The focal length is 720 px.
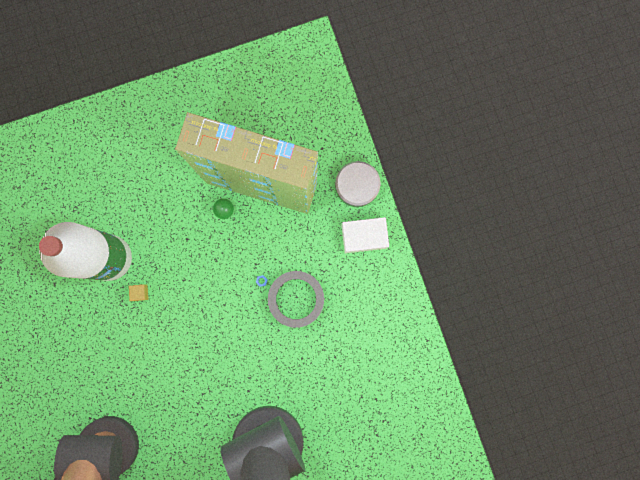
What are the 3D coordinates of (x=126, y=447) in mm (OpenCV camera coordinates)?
(-353, 379, 1307)

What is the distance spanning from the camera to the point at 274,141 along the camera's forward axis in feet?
3.497

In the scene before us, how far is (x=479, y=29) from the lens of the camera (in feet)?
7.589

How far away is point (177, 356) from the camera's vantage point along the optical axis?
135.6 cm

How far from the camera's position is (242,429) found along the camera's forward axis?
1.311 metres

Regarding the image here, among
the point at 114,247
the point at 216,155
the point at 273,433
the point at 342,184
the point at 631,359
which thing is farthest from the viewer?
the point at 631,359

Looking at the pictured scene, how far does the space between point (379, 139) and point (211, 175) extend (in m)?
1.128

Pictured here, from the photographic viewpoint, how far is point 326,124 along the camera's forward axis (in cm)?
139.5

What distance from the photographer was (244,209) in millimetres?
1380

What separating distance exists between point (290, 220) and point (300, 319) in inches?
7.54

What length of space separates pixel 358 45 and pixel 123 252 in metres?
1.281

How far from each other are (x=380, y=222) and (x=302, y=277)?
17.9 centimetres

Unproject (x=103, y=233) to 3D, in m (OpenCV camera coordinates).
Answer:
(-0.376, -0.011, 1.243)

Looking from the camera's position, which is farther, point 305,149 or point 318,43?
point 318,43

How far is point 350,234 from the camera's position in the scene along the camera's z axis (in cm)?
132.4

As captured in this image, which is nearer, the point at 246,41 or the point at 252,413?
the point at 252,413

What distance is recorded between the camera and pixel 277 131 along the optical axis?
4.570ft

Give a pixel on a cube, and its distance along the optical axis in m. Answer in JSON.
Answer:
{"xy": [138, 292], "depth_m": 1.336}
